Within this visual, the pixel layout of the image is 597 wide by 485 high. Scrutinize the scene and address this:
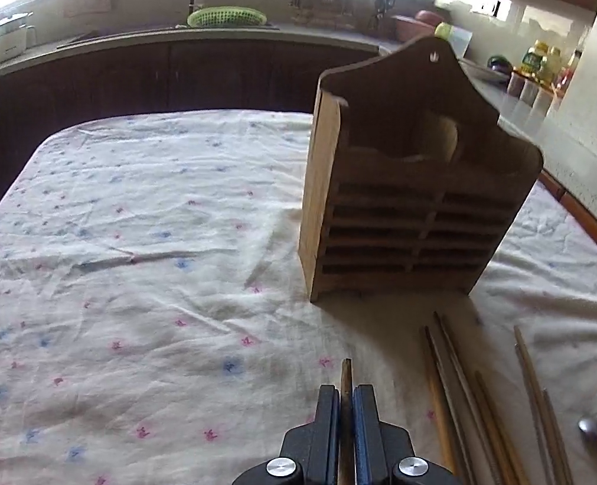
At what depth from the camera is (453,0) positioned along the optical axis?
5.296ft

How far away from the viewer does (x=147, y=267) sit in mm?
289

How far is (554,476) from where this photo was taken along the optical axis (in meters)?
0.17

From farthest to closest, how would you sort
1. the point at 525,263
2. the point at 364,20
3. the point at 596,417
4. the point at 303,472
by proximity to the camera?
the point at 364,20, the point at 525,263, the point at 596,417, the point at 303,472

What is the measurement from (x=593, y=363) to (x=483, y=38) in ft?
5.89

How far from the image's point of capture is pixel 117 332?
0.776 ft

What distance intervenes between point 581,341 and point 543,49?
53.08 inches

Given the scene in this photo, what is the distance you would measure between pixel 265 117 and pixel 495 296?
43.1 cm

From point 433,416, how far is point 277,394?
0.11m

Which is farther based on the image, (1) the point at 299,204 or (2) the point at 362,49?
(2) the point at 362,49

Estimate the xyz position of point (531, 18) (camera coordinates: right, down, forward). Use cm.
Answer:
(96.1, -107.1, 115.3)

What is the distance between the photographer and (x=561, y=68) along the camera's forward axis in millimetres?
994

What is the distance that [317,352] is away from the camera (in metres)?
0.24

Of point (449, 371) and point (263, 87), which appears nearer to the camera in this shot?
point (449, 371)

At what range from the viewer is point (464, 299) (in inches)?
12.01

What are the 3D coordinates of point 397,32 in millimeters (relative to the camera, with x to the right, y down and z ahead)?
(454, -1095, 1589)

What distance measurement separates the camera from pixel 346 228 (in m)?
0.24

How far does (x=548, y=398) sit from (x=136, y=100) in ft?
4.77

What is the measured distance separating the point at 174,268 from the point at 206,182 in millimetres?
140

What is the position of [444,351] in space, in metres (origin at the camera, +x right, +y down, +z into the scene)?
(0.112, 0.083, 0.256)

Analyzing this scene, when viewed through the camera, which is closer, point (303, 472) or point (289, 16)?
point (303, 472)

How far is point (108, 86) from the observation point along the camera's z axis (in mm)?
1147

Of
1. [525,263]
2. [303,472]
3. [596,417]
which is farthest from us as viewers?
[525,263]
